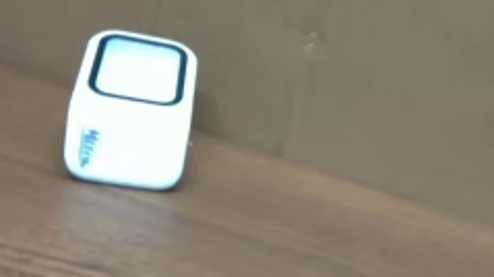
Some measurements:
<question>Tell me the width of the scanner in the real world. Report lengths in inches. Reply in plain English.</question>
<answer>The scanner: about 3.5 inches.</answer>
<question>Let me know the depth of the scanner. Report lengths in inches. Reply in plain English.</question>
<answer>19.9 inches.</answer>
